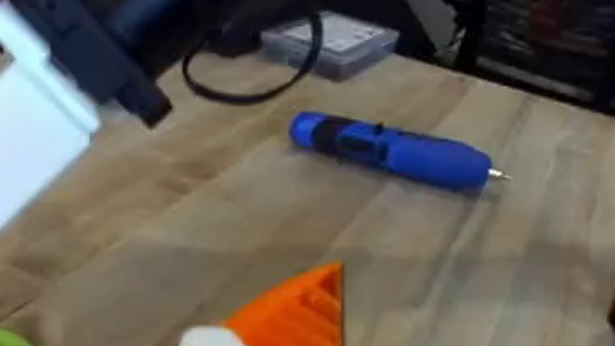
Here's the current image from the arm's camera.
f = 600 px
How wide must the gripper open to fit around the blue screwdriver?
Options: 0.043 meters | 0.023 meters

0.043 meters

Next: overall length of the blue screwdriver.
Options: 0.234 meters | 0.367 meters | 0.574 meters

0.234 meters

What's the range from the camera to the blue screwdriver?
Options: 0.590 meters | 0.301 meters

0.590 meters

